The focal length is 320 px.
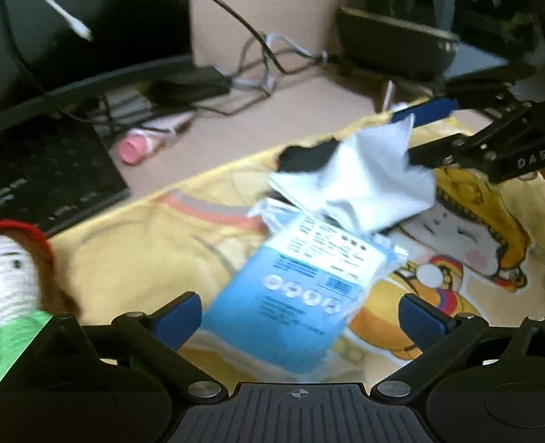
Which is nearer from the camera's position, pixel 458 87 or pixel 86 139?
pixel 458 87

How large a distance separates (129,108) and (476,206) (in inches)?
16.91

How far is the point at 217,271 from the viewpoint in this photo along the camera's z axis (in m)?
0.22

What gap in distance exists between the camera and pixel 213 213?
0.27 metres

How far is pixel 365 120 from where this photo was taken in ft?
1.39

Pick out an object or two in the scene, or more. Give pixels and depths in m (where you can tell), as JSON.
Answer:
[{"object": "black keyboard", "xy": [31, 183], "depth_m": 0.229}, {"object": "crochet doll", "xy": [5, 273]}, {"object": "crumpled white cloth", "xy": [368, 178], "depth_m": 0.222}, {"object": "blue tissue pack", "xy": [299, 290], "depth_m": 0.161}, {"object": "yellow printed cloth", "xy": [148, 243], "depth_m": 0.237}, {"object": "dark round appliance", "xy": [398, 45], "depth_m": 0.397}]

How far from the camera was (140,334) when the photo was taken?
0.286 feet

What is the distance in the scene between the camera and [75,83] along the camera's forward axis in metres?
0.23

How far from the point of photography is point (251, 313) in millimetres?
158

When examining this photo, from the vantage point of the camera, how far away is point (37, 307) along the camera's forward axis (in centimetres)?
15.1

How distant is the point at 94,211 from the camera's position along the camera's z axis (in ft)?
0.83

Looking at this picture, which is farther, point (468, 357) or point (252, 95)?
point (252, 95)

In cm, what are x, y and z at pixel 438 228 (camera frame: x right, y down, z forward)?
(14.7, 0.7, 26.0)

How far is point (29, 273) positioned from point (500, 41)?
2.516ft

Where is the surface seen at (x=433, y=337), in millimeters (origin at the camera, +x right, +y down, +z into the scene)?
(60, 44, 105)

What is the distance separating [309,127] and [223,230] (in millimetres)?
214

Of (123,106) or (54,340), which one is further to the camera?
(123,106)

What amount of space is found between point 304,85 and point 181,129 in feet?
0.83
